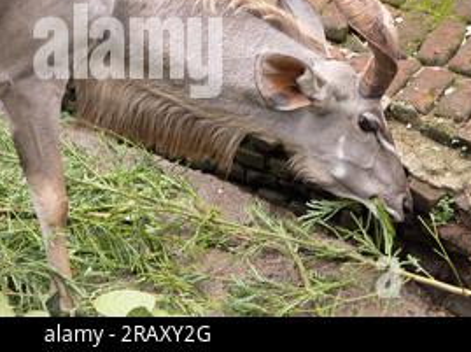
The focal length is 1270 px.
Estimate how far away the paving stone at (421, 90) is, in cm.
538.3
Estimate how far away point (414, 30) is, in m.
5.59
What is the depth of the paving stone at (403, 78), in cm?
547.9
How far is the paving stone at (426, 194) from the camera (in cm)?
504.7
